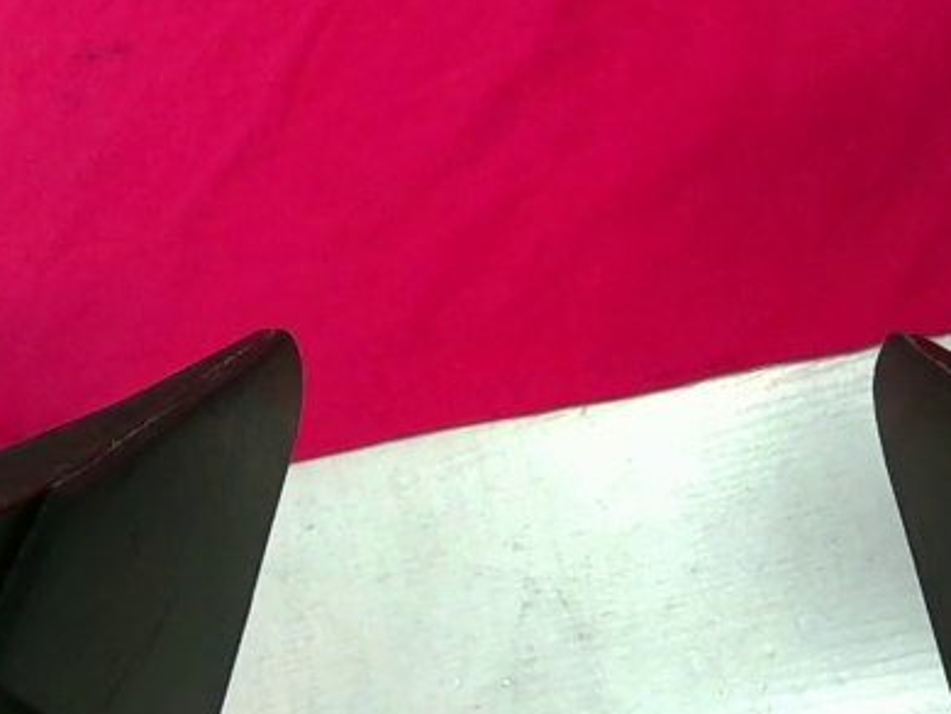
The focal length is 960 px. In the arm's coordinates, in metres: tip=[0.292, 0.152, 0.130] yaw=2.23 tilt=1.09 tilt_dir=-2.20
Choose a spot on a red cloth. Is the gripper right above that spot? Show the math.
Red cloth: pixel (530, 23)
Spot straight below the gripper: (797, 355)
Error right in the picture: about -0.086 m
Error up in the picture: about 0.110 m
Picture right, in the arm's axes = (cos(yaw), sin(yaw)) = (cos(2.23), sin(2.23)) = (-0.612, 0.790)
Picture up, in the arm's axes = (-sin(yaw), cos(yaw)) = (-0.790, -0.612)
Move = error right * picture right + error up * picture up = -0.086 * (-0.612, 0.790) + 0.110 * (-0.790, -0.612) = (-0.034, -0.135) m
New position = tip + move = (0.292, 0.152) + (-0.034, -0.135) = (0.258, 0.017) m
Distance to move = sqrt((-0.034)^2 + (-0.135)^2) = 0.139 m
Lined up (within 0.02 m)? 0.139 >= 0.02, so no
